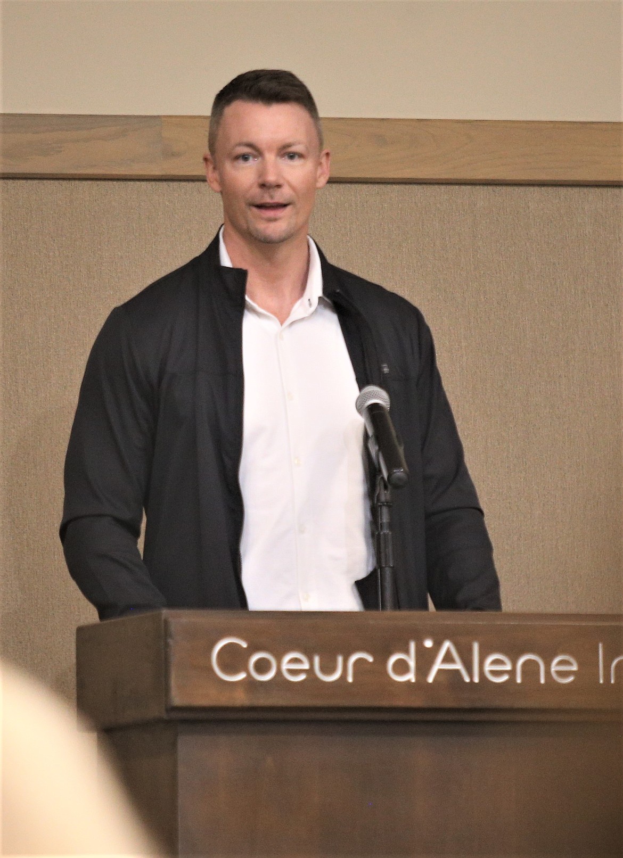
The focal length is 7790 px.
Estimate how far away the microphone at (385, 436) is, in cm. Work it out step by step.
Edge pixels: (367, 386), (399, 487)
True span across the view ≈ 13.5 cm
Apparent span = √((399 − 367)² + (487 − 386)²) = 106 px
Depth = focal length × true span ÷ apparent span = 7790 × 13.5 ÷ 106 = 992.1 cm
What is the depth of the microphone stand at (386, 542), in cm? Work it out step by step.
Edge pixels: (380, 474), (387, 610)
True span across the view ≈ 17.4 cm
Apparent span = √((387 − 380)² + (610 − 474)²) = 136 px
Depth = focal length × true span ÷ apparent span = 7790 × 17.4 ÷ 136 = 996.7 cm
